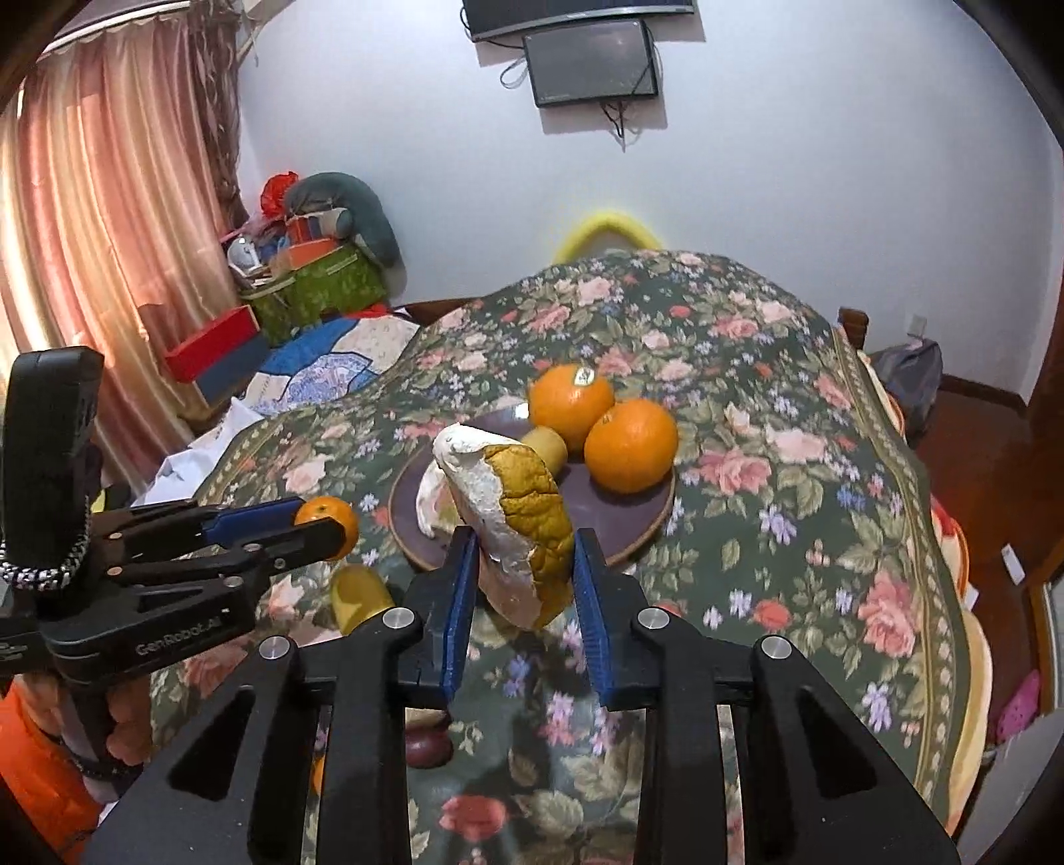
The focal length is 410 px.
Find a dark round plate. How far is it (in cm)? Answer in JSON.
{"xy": [622, 521], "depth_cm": 23.8}
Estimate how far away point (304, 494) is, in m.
0.31
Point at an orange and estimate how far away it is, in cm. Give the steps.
Location: (630, 448)
Opposite edges: (590, 474), (673, 419)
Span in the image = √((673 - 590)² + (474 - 419)²) = 100 px
Physical span ≈ 6.2 cm
Distance from the camera = focal length · physical span / span in the image = 410 · 6.2 / 100 = 25.4 cm
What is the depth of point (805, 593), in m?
0.18
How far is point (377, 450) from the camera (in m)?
0.35
